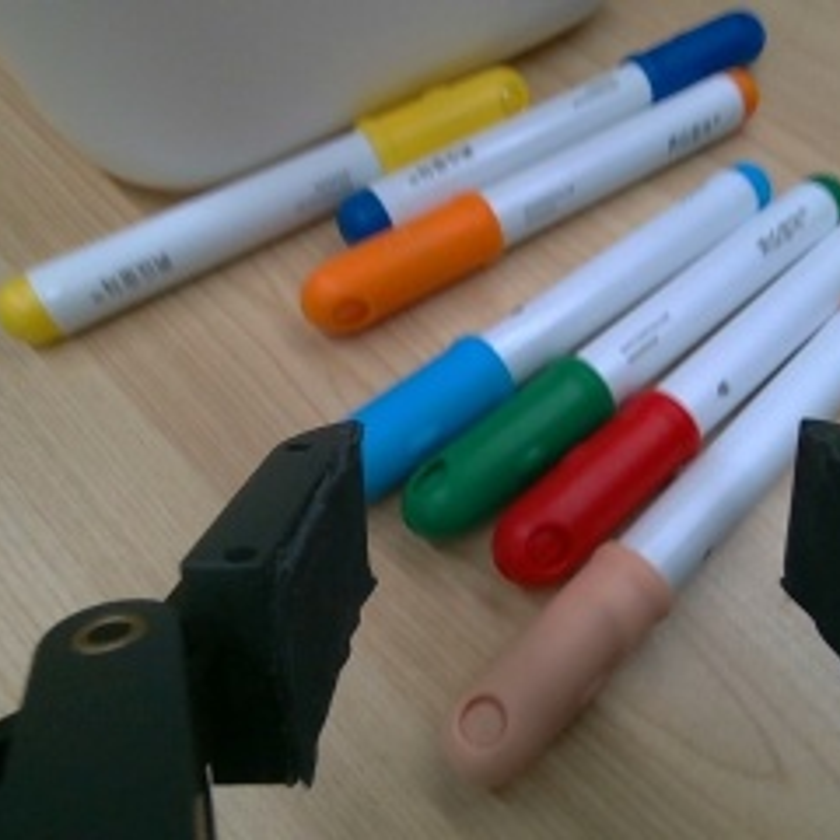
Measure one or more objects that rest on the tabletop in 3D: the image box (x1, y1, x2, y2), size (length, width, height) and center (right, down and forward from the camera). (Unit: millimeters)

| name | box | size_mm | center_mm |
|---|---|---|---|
| orange marker | [301, 70, 760, 336] | [130, 14, 16] | [32, -53, 183] |

